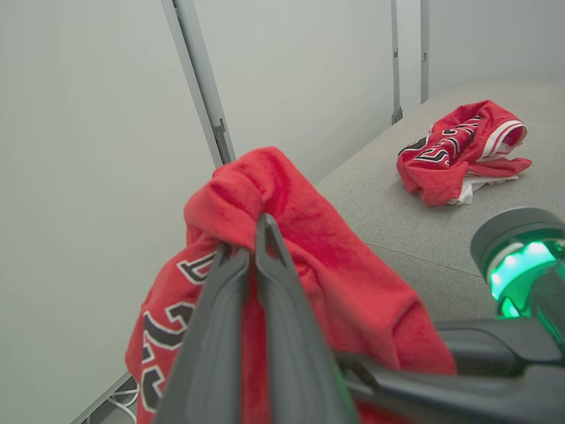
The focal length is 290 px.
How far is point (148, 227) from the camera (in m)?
0.631
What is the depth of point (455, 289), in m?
0.349
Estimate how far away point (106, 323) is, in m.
0.597
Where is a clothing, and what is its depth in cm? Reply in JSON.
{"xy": [469, 142], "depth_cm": 42.2}
